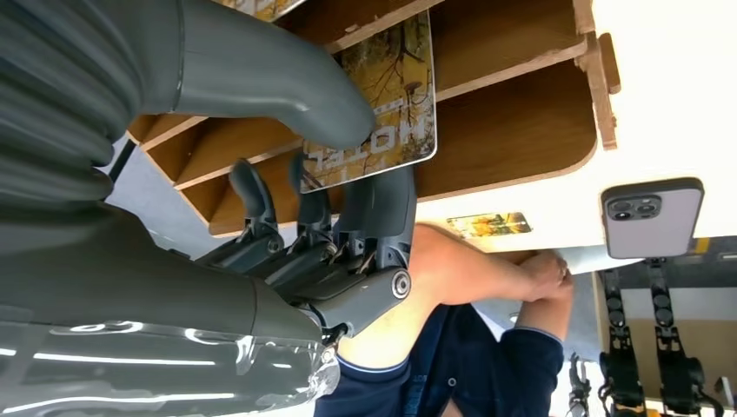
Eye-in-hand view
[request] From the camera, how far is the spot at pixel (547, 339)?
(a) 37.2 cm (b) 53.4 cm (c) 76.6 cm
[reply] (c) 76.6 cm
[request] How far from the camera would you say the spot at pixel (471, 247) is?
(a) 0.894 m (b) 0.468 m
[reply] (b) 0.468 m
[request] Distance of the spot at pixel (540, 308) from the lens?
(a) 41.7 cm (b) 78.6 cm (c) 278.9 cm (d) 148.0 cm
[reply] (b) 78.6 cm
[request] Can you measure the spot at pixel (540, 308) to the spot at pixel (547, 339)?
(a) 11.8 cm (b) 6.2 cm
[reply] (b) 6.2 cm
